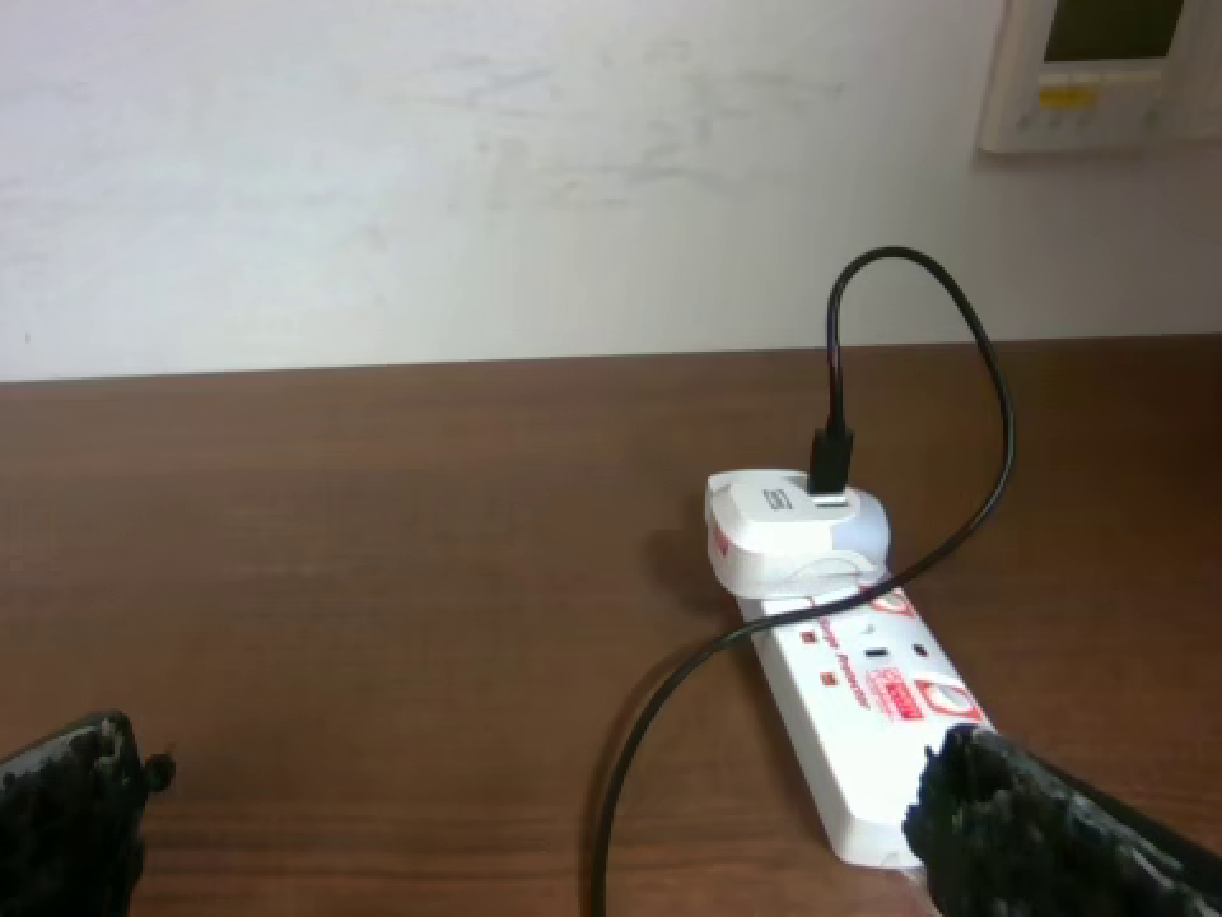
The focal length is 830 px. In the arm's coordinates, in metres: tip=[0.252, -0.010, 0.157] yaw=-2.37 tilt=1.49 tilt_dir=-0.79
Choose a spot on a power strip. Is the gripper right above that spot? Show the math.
Power strip: pixel (871, 714)
Where the gripper would land: below the image
Gap right in the image ≈ 0.107 m
Gap up in the image ≈ 0.141 m
Image right, in the arm's axes = (cos(yaw), sin(yaw)) = (cos(-2.37), sin(-2.37)) = (-0.717, -0.697)
Image up, in the arm's axes = (-sin(yaw), cos(yaw)) = (0.697, -0.717)
Move = gap right · image right + gap up · image up = 0.107 · (-0.717, -0.697) + 0.141 · (0.697, -0.717) = (0.022, -0.176) m
New position = tip + move = (0.252, -0.010) + (0.022, -0.176) = (0.274, -0.186) m
Length of the move = √(0.022² + (-0.176)²) = 0.177 m
Lined up (within 0.02 m)? 0.177 ≥ 0.02, so no
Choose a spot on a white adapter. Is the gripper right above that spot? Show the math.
White adapter: pixel (793, 520)
Where the gripper would land: below the image
Gap right in the image ≈ 0.093 m
Gap up in the image ≈ 0.212 m
Image right, in the arm's axes = (cos(yaw), sin(yaw)) = (cos(-2.37), sin(-2.37)) = (-0.717, -0.697)
Image up, in the arm's axes = (-sin(yaw), cos(yaw)) = (0.697, -0.717)
Move = gap right · image right + gap up · image up = 0.093 · (-0.717, -0.697) + 0.212 · (0.697, -0.717) = (0.081, -0.217) m
New position = tip + move = (0.252, -0.010) + (0.081, -0.217) = (0.333, -0.227) m
Length of the move = √(0.081² + (-0.217)²) = 0.232 m
Lined up (within 0.02 m)? 0.232 ≥ 0.02, so no
